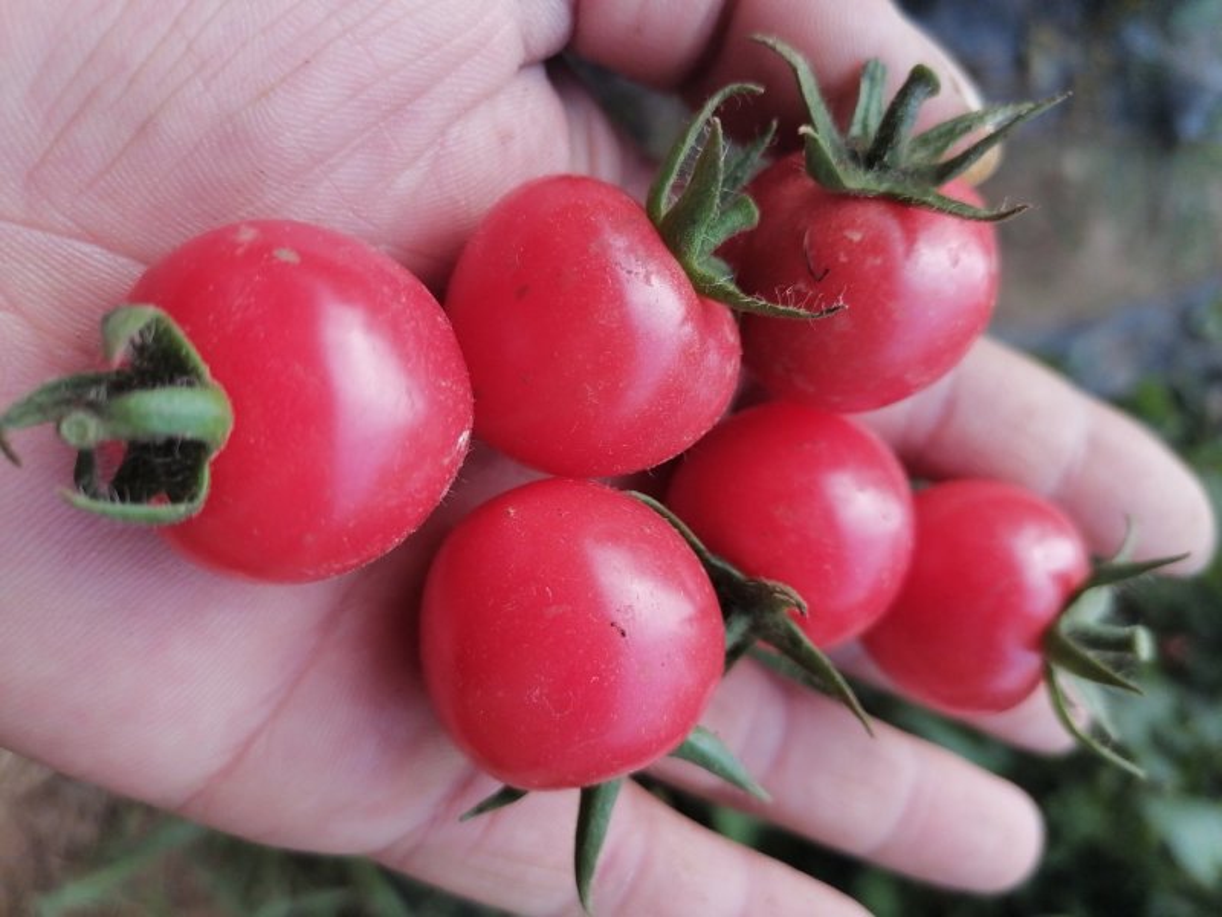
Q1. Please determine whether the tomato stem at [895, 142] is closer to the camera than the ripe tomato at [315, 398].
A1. No.

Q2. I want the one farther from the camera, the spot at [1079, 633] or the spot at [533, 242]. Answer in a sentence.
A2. Ranking the spot at [1079, 633] and the spot at [533, 242] by depth, the farther comes out as the spot at [1079, 633].

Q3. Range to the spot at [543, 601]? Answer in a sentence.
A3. The camera sees the spot at [543, 601] at a depth of 0.169 meters.

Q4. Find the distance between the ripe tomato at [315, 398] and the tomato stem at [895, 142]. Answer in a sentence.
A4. The real-world distance between the ripe tomato at [315, 398] and the tomato stem at [895, 142] is approximately 0.069 meters.

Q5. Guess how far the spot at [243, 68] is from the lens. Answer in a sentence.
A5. From the lens, the spot at [243, 68] is about 0.185 meters away.

